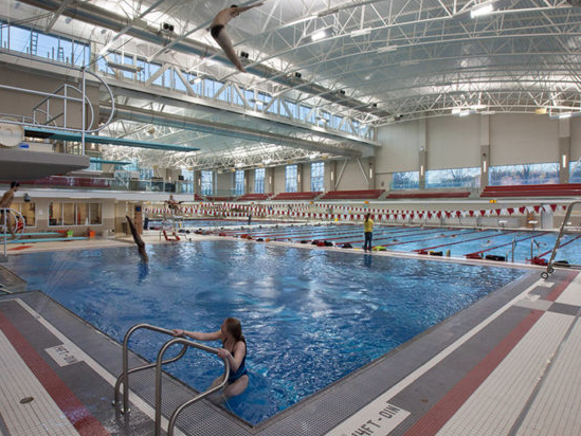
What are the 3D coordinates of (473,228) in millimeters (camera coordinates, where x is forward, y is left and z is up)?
(29625, -14715, -730)

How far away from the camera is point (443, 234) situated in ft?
79.9

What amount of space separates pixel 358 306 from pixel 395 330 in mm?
1418

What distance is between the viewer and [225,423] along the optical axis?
10.3 feet

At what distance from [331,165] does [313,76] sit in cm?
2223

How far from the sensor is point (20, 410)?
3.07 meters

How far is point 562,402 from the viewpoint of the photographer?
12.0ft

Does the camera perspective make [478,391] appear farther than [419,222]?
No

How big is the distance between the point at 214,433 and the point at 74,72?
18620mm

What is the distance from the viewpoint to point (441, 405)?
139 inches

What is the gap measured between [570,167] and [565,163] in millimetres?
593

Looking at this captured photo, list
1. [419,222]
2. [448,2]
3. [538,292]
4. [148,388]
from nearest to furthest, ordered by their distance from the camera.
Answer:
[148,388]
[538,292]
[448,2]
[419,222]

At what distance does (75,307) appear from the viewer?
6619 mm

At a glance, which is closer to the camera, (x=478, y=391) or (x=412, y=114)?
(x=478, y=391)

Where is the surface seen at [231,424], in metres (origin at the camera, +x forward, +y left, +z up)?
(3.12, 0.55, -1.84)

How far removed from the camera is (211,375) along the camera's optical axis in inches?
173

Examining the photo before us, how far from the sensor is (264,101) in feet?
77.9

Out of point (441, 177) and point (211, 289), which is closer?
point (211, 289)

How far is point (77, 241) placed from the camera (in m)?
17.3

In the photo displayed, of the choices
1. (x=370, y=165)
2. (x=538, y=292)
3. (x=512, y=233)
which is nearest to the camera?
(x=538, y=292)

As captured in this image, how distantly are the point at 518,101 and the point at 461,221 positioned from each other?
10.3 m

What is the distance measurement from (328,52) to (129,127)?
74.7 feet

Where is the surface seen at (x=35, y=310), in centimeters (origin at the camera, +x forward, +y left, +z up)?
(606, 477, -172)
